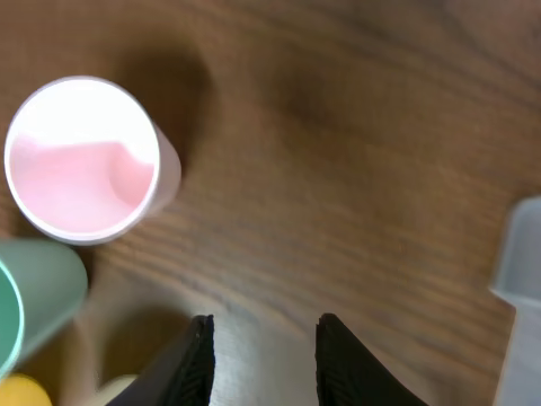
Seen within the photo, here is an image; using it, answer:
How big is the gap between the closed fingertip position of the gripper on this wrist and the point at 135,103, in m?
0.128

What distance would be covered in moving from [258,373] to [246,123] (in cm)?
17.6

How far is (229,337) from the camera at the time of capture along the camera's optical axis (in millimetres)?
256

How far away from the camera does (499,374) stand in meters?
0.253

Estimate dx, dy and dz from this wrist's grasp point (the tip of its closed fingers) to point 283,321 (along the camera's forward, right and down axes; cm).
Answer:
(16.1, 1.3, 4.9)

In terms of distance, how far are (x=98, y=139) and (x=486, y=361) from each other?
29.6 centimetres

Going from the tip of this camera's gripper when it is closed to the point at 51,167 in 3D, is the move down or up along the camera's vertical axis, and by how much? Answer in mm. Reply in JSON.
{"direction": "up", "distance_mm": 53}

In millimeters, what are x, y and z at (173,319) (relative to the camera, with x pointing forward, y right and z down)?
(257, -69, 83)

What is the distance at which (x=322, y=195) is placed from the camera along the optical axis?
0.256m

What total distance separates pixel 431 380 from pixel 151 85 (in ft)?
0.933

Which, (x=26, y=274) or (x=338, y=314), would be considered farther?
(x=338, y=314)

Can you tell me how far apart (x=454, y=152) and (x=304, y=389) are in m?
0.194

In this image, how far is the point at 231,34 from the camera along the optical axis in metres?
0.257

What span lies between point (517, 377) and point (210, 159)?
25.8 centimetres

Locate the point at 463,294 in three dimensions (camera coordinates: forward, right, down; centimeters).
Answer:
(25.4, 13.2, 6.3)

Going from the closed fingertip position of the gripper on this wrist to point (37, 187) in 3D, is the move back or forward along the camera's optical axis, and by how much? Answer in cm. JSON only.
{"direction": "forward", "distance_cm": 8.2}

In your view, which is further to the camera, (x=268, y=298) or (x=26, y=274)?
(x=268, y=298)

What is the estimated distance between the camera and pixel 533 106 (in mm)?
254

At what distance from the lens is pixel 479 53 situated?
25.4cm

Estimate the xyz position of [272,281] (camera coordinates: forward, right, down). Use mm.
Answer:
(256, 1, 55)

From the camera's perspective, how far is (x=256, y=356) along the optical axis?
0.839ft

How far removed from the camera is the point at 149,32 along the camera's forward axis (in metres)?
0.258

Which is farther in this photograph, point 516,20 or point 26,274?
point 516,20

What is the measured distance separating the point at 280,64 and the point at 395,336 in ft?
0.672

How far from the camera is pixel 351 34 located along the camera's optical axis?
256 mm
